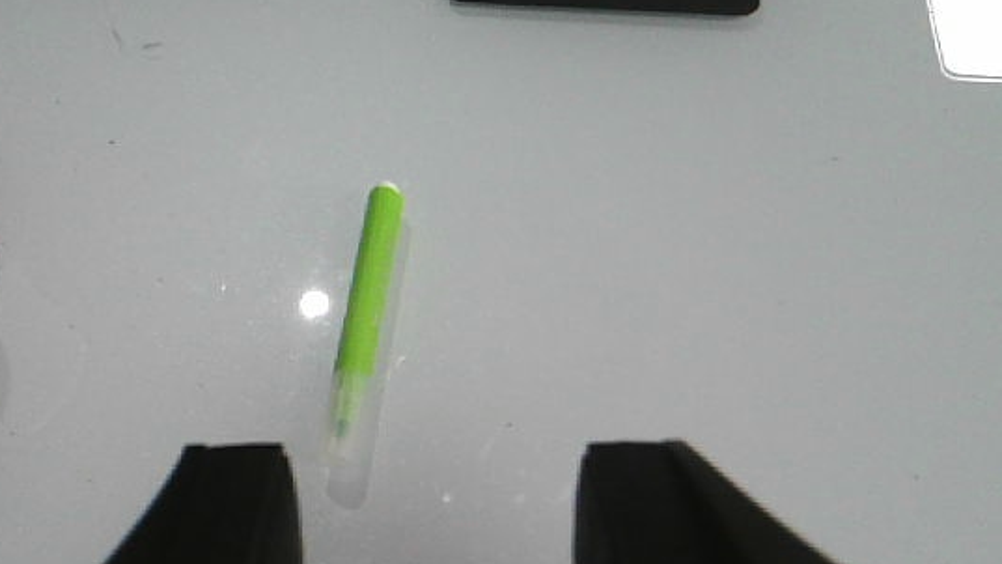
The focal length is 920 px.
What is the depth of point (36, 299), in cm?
41.4
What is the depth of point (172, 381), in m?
0.386
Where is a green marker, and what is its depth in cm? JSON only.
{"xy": [355, 366], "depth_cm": 37.0}
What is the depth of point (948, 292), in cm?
38.0
